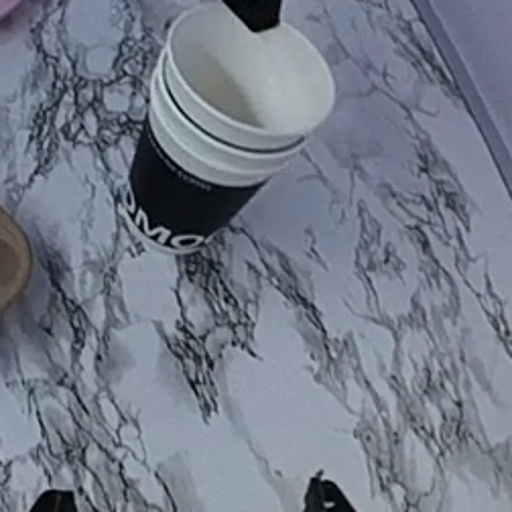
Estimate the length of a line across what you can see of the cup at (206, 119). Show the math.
Real size ≈ 8.1 cm
Edges: (154, 67), (266, 179)
Apparent size = √((266 − 154)² + (179 − 67)²) = 158 px
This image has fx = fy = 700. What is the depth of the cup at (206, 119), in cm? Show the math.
Depth = focal length × real size ÷ apparent size = 700 × 8.1 ÷ 158 = 35.9 cm
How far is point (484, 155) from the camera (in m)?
0.603
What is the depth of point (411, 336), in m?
0.480
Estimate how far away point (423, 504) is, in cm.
40.7
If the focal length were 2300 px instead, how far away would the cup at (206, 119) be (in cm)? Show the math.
Depth = focal length × real size ÷ apparent size = 2300 × 8.1 ÷ 158 = 117.9 cm
